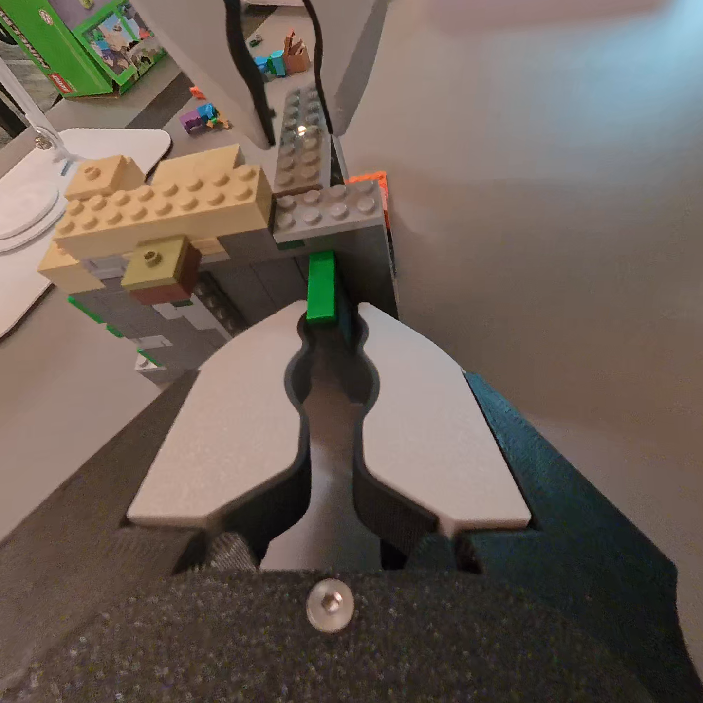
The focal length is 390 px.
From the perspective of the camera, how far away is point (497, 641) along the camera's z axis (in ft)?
0.16

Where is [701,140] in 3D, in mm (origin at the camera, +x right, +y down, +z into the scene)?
(180, -110, 206)

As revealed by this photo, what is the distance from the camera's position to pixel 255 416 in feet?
0.27

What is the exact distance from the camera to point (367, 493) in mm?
72

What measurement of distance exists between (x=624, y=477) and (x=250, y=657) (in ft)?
0.47

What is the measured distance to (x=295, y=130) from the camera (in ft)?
0.46

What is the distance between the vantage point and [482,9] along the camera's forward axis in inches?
12.54

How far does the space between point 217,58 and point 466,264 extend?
0.14 meters

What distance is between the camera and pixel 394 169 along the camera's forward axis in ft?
0.80

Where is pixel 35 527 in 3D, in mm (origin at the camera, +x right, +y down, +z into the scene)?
(-49, 27, 60)

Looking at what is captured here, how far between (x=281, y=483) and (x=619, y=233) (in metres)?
0.20

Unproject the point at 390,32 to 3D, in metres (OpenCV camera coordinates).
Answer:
(0.033, -0.281, 0.333)

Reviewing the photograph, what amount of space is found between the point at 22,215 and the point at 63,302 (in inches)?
4.17

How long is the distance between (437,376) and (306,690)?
0.214 ft

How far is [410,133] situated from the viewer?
258 mm

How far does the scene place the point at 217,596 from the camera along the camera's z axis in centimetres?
5.0

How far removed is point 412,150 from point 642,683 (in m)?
0.26

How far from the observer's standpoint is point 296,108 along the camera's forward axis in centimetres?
14.2
